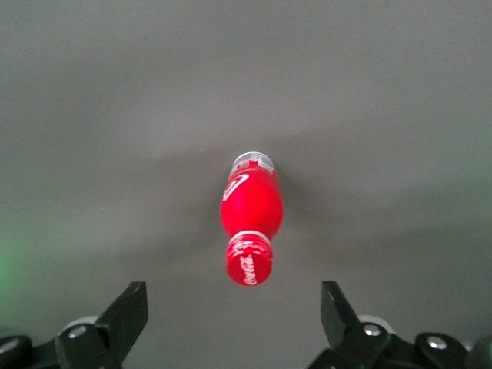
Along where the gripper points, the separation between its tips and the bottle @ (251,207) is 6.3 centimetres.
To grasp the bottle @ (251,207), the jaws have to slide right.
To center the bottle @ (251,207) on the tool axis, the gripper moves 1.1 centimetres to the right and 2.9 centimetres up.
